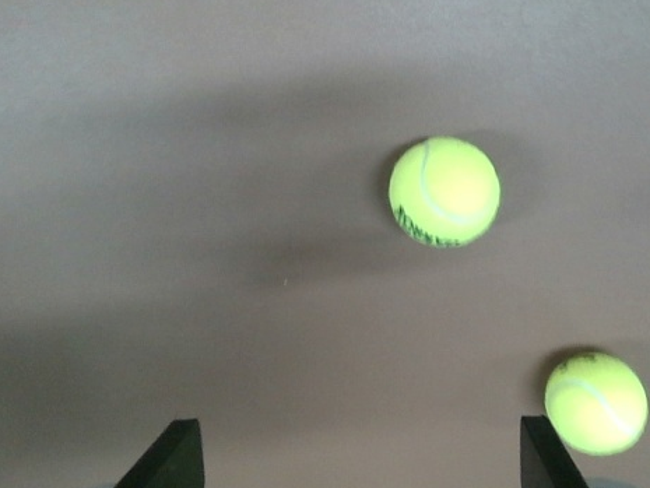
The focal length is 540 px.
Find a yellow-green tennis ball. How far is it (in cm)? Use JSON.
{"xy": [445, 183], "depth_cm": 31.3}
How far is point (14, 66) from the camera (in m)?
0.352
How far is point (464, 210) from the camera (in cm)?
31.8
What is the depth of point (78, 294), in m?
0.403
